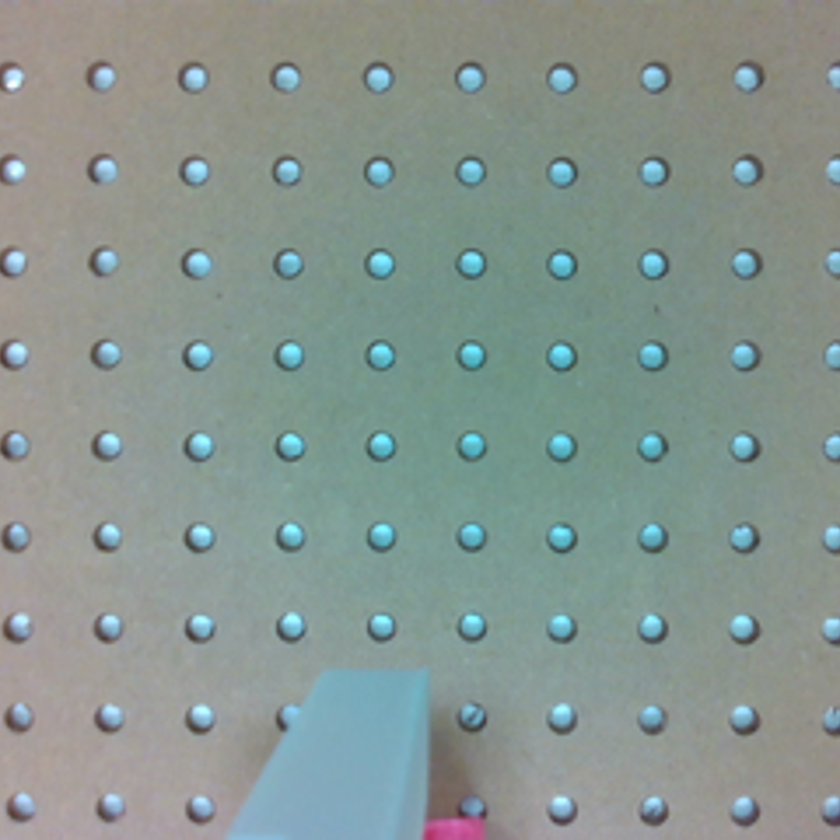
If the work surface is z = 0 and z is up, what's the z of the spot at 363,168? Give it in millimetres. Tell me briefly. Its height is 0 millimetres.
